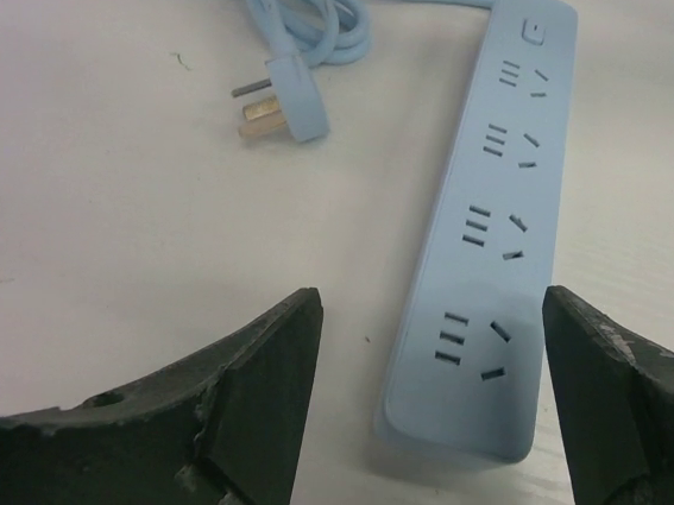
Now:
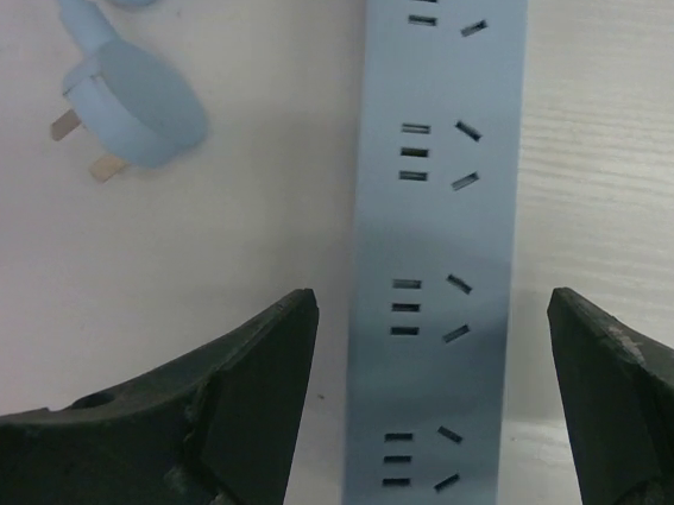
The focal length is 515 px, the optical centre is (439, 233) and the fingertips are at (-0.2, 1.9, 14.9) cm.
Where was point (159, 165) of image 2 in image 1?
[295, 144]
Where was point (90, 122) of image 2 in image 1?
[277, 85]
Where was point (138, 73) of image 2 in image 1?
[310, 77]
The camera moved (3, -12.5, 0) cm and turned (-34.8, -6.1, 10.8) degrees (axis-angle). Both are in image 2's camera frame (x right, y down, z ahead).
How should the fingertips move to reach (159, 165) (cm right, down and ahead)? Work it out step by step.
Same point in image 1: (295, 144)
Lens distortion: small
With the camera's turn undone = (295, 144) rotated by (34.8, 6.1, -10.8) degrees = (260, -222)
Disparity in y = -222 − 165 = -387 px
Pixels from centre = -222 − 233 = -455 px
Depth = (focal length × move down − pixels from centre × move ahead) / disparity = (515 × (-12.5) − (-455) × 0) / (-387) = (-6437.5 − 0) / (-387) = -6437.5 / (-387) = 16.6 cm
Right of the camera = (x − centre x) × depth / focal length = (159 − 439) × 16.6 / 515 = -9.0 cm
Down from the camera = (y − centre y) × depth / focal length = (165 − 233) × 16.6 / 515 = -2.2 cm
Offset = (right, down, depth) − fingertips = (-9.0, -2.2, 16.6) − (-0.2, 1.9, 14.9) = (-8.8, -4.1, 1.7) cm
Would the fingertips close on that exact spot? no
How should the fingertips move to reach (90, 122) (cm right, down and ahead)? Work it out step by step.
Same point in image 1: (277, 85)
Lens distortion: small
With the camera's turn undone = (277, 85) rotated by (34.8, 6.1, -10.8) degrees = (203, -323)
Disparity in y = -323 − 122 = -445 px
Pixels from centre = -323 − 233 = -556 px
Depth = (focal length × move down − pixels from centre × move ahead) / disparity = (515 × (-12.5) − (-556) × 0) / (-445) = (-6437.5 − 0) / (-445) = -6437.5 / (-445) = 14.5 cm
Right of the camera = (x − centre x) × depth / focal length = (90 − 439) × 14.5 / 515 = -9.8 cm
Down from the camera = (y − centre y) × depth / focal length = (122 − 233) × 14.5 / 515 = -3.1 cm
Offset = (right, down, depth) − fingertips = (-9.8, -3.1, 14.5) − (-0.2, 1.9, 14.9) = (-9.6, -5.0, -0.4) cm
Would the fingertips close on that exact spot? no
